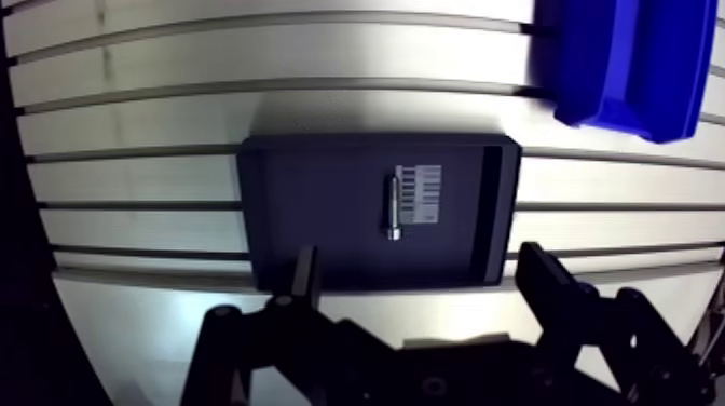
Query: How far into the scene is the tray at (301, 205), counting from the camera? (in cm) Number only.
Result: 33.3
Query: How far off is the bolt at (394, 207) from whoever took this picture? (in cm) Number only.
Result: 32.2
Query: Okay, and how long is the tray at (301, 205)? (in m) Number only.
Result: 0.209
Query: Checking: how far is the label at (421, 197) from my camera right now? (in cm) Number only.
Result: 32.8
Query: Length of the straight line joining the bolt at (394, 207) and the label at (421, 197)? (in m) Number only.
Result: 0.024
